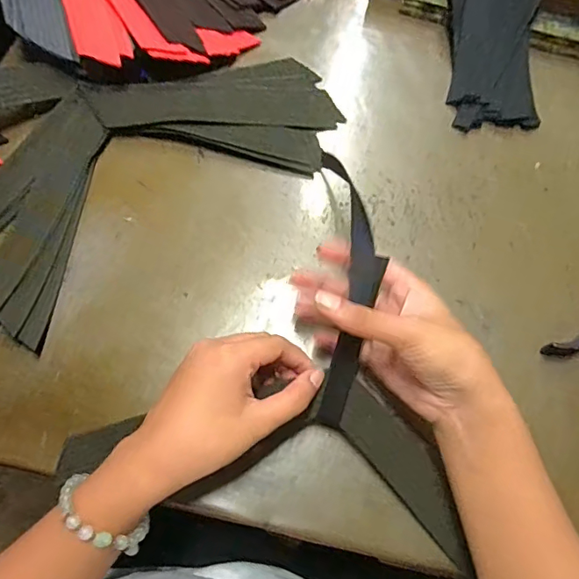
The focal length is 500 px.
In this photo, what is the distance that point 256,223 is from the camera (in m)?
0.424

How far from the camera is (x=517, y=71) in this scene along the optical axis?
46.9 cm

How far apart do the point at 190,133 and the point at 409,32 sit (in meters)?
0.230

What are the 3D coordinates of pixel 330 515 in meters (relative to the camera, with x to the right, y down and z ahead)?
(0.029, 0.164, 0.342)

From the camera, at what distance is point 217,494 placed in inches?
13.46

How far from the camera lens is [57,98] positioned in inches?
17.91

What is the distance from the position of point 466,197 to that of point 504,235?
0.150ft

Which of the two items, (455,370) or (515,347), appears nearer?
(455,370)

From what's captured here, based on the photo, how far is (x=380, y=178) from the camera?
441mm

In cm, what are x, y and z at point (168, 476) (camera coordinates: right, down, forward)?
(-7.1, 11.1, 27.9)

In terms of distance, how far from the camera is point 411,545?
335 millimetres

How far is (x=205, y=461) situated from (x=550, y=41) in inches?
18.53

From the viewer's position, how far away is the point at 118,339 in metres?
0.385

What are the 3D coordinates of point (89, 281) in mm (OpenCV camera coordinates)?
(-162, -4, 401)

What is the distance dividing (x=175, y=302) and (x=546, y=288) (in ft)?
0.976

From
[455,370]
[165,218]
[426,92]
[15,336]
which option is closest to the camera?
[455,370]

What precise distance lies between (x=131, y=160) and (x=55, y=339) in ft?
0.542

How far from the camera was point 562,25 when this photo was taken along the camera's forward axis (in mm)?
474

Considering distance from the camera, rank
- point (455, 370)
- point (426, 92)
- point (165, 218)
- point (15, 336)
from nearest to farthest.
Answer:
point (455, 370) < point (15, 336) < point (165, 218) < point (426, 92)

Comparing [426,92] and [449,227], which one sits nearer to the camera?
[449,227]

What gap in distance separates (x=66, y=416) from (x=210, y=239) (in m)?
0.179

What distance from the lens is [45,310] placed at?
390mm
